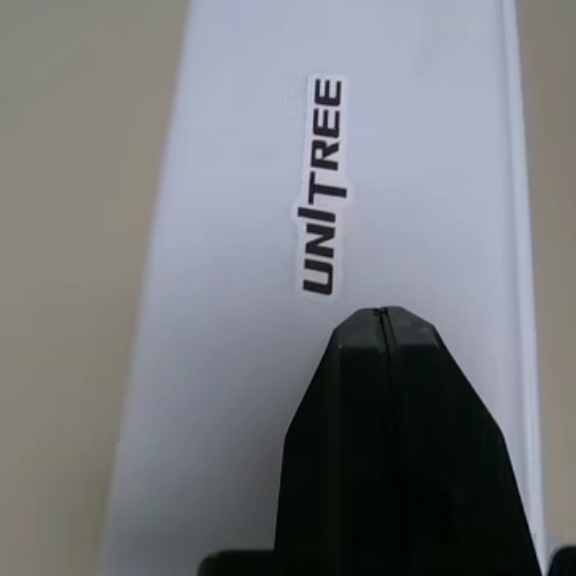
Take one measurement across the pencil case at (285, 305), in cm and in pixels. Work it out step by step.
Actual size: about 9.2 cm
Edge pixels: (141, 305), (532, 305)
Size in pixels = 532 - 141 = 391 px
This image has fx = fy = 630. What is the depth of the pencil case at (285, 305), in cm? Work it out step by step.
Depth = focal length * actual size / size in pixels = 630 * 9.2 / 391 = 14.8 cm
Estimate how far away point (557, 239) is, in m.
0.16
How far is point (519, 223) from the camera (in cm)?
15.5
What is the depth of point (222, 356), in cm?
13.7
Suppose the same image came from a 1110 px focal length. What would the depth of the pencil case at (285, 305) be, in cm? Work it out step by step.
Depth = focal length * actual size / size in pixels = 1110 * 9.2 / 391 = 26.1 cm
